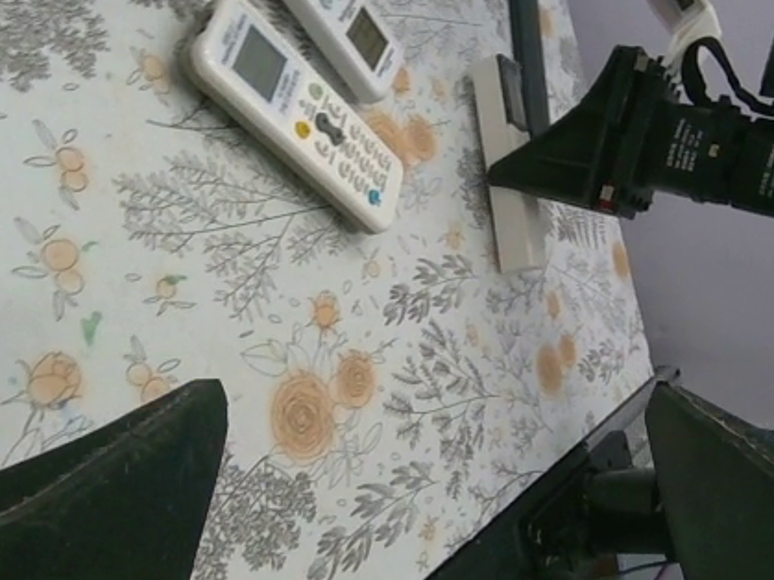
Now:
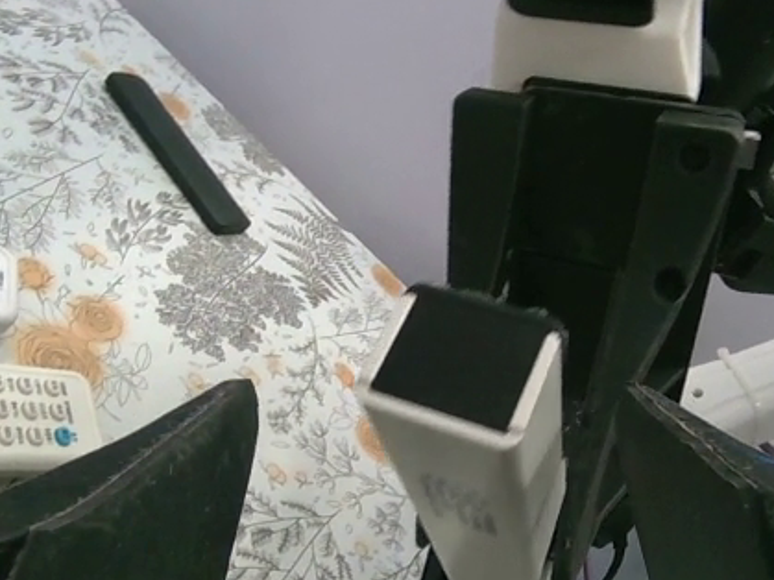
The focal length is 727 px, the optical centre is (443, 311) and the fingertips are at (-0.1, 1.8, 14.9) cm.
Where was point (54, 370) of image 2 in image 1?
[389, 150]
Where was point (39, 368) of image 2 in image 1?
[381, 142]
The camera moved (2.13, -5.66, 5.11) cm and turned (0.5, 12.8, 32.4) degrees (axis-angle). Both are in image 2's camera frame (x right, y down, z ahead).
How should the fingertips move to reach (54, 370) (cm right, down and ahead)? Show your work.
In image 1: (389, 150)
Lens distortion: small
Without the rotation = (389, 150) rotated by (-0.5, -12.8, -32.4) degrees = (147, 251)
Shift in y = 251 − 370 = -119 px
Pixels from centre = 251 − 311 = -60 px
Depth = (focal length × move down − pixels from centre × move ahead) / shift = (727 × (-5.66) − (-60) × 5.11) / (-119) = (-4114.82 − (-306.6)) / (-119) = -3808.22 / (-119) = 32.0 cm
Right of the camera ≈ -17.4 cm
Down from the camera ≈ 2.6 cm
From the fingertips = (right, down, depth) − fingertips = (-17.4, 2.6, 32.0) − (-0.1, 1.8, 14.9) = (-17.3, 0.8, 17.1) cm
If I closed now, would that point be between the fingertips? no
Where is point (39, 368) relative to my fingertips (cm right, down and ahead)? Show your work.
In image 1: (381, 142)
Lens distortion: small
Without the rotation = (381, 142) rotated by (-0.5, -12.8, -32.4) degrees = (134, 248)
Shift in y = 248 − 368 = -120 px
Pixels from centre = 248 − 311 = -63 px
Depth = (focal length × move down − pixels from centre × move ahead) / shift = (727 × (-5.66) − (-63) × 5.11) / (-120) = (-4114.82 − (-321.93)) / (-120) = -3792.89 / (-120) = 31.6 cm
Right of the camera ≈ -17.8 cm
Down from the camera ≈ 2.5 cm
From the fingertips = (right, down, depth) − fingertips = (-17.8, 2.5, 31.6) − (-0.1, 1.8, 14.9) = (-17.7, 0.7, 16.7) cm
If I closed now, would that point be between the fingertips? no
